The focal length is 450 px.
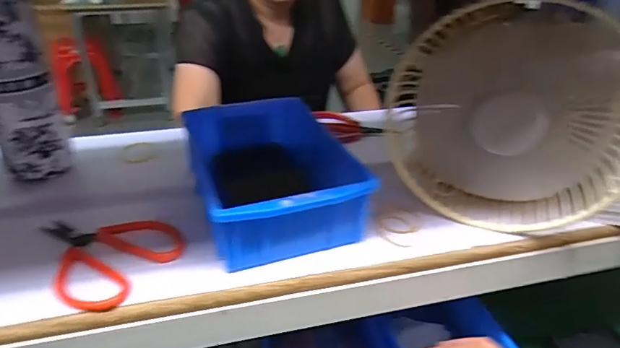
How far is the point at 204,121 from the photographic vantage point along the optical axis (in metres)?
0.467

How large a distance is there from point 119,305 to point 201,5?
68.5 centimetres

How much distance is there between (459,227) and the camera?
0.405 meters

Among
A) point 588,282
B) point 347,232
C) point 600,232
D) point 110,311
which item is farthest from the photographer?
point 588,282

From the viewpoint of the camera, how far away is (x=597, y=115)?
1.182 ft

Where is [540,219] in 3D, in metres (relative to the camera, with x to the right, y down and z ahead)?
(0.203, 0.040, 0.395)

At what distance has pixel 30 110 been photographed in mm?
421

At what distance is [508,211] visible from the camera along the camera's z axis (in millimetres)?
415

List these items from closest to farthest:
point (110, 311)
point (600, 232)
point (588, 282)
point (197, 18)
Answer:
point (110, 311)
point (600, 232)
point (588, 282)
point (197, 18)

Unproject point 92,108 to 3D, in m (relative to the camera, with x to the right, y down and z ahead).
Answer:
(-1.290, -0.389, 2.673)

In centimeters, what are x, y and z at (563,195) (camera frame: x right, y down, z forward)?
(22.8, 1.9, 40.4)

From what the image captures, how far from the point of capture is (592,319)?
57.1 cm

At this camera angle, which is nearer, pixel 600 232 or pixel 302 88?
pixel 600 232

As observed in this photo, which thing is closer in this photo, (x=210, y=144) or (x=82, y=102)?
(x=210, y=144)

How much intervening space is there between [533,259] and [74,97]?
2.738 m

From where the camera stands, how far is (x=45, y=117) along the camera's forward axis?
1.425ft

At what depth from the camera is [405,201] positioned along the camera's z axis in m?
0.437

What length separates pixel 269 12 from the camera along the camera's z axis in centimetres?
90.3

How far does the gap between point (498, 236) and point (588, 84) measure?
143 millimetres

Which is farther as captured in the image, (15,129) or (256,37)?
(256,37)

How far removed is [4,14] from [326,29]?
2.351 feet

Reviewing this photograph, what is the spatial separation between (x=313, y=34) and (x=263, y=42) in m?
0.125

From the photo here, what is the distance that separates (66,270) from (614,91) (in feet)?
1.453
